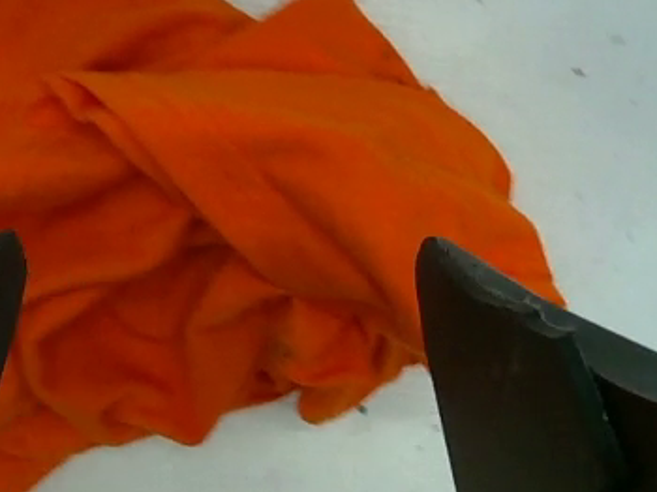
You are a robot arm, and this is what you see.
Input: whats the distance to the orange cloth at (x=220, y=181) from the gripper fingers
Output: I estimate 0.064 m.
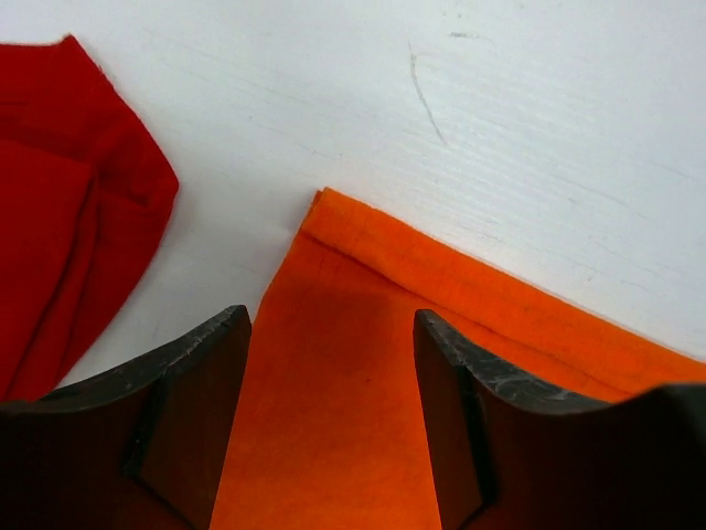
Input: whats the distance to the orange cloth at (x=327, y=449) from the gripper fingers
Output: I estimate 0.066 m.
